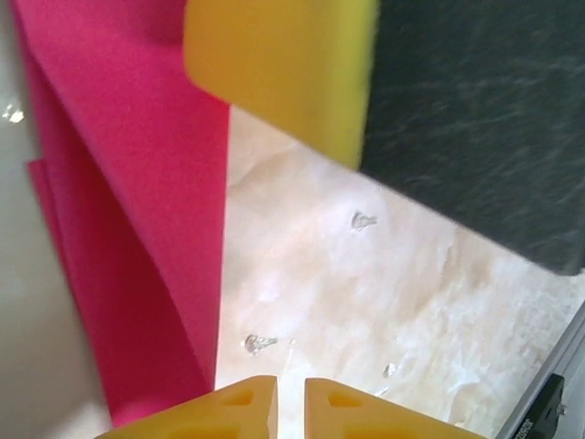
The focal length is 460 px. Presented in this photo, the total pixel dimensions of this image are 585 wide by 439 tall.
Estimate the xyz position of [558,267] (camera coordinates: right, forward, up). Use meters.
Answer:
(0.032, 0.054, -0.006)

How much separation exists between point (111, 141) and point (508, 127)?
68 millimetres

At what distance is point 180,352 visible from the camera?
0.106 m

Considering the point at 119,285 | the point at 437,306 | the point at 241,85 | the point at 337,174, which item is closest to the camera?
the point at 241,85

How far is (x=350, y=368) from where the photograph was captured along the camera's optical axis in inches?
6.44

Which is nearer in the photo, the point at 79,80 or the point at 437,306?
the point at 79,80

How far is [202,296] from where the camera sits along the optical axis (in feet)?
0.355

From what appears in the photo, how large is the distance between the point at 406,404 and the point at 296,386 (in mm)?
84

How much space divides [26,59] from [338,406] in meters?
0.076

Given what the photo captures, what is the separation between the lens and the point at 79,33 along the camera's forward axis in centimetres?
7.8

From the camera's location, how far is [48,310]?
84 millimetres

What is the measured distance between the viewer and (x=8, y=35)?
0.235 feet

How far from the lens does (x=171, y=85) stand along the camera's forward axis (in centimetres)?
9.2

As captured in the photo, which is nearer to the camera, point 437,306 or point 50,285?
point 50,285

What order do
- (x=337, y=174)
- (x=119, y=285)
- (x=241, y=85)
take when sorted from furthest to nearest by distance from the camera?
(x=337, y=174), (x=119, y=285), (x=241, y=85)

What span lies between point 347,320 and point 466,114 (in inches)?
4.68

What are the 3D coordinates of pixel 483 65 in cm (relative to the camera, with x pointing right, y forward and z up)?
(1.9, 4.6, 1.5)

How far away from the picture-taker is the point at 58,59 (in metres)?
0.076

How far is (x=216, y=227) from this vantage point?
0.351 feet

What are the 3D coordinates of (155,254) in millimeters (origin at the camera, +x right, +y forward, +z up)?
(-29, 97, -7)

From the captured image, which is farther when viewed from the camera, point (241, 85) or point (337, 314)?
point (337, 314)

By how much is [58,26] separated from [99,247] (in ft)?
0.129

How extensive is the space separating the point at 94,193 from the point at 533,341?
0.360 m
